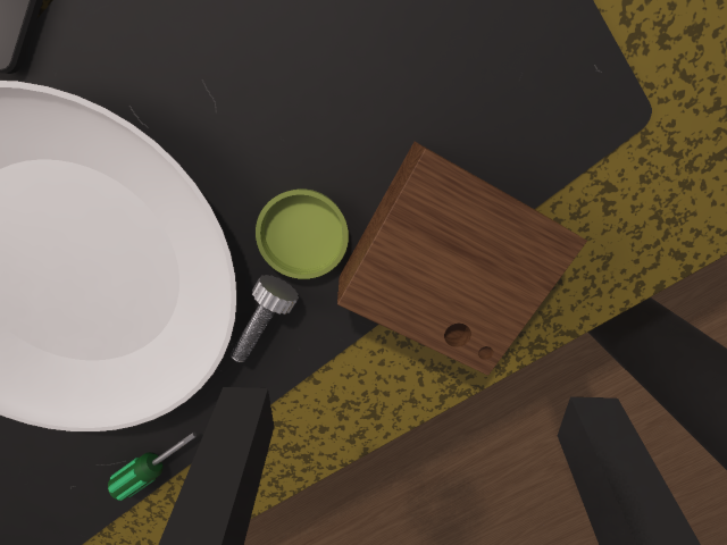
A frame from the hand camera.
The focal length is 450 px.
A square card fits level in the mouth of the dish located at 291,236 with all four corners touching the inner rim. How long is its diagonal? Approx. 0.053 metres.
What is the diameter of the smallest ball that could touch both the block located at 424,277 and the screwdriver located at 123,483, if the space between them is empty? Approx. 0.166 metres.
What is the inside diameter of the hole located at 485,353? Approx. 0.009 metres.
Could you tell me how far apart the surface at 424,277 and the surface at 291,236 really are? Approx. 0.093 metres.
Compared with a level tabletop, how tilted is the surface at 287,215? Approx. 0 deg.
